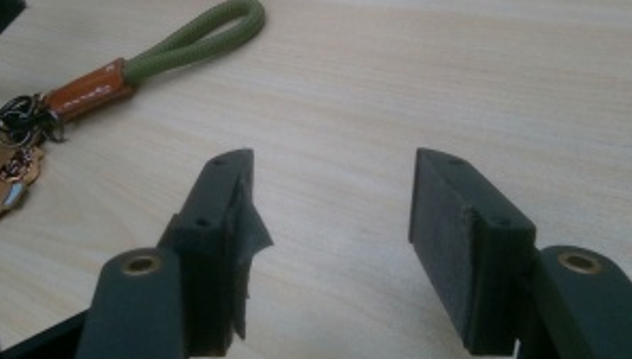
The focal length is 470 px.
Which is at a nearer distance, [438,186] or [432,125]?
[438,186]

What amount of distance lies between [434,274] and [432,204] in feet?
0.045

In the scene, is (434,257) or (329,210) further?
(329,210)

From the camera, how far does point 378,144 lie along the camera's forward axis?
0.159 metres

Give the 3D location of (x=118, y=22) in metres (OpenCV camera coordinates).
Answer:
(-0.108, -0.086, 0.243)

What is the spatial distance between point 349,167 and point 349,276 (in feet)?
0.124

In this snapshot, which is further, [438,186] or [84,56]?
[84,56]

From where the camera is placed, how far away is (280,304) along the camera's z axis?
0.138 meters

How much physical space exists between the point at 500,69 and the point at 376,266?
0.082 m

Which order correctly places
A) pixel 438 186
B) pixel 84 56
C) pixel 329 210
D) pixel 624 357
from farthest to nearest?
1. pixel 84 56
2. pixel 329 210
3. pixel 438 186
4. pixel 624 357

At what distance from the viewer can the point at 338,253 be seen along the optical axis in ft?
0.467

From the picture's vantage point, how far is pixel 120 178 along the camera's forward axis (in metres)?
0.182

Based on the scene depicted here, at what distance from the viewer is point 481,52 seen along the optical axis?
0.553ft

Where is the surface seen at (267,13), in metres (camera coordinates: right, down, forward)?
(-0.023, -0.078, 0.213)

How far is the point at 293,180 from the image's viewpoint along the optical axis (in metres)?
0.160

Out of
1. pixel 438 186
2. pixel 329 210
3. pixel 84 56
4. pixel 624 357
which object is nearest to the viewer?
pixel 624 357

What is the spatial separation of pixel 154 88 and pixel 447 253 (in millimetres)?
162

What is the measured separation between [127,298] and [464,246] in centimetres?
5.3

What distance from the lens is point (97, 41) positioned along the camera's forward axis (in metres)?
0.239

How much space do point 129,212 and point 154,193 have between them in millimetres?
12

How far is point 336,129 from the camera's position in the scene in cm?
16.7

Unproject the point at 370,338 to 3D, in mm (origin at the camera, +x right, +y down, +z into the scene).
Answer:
(14, 42, 127)

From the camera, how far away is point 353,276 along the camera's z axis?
5.42 inches
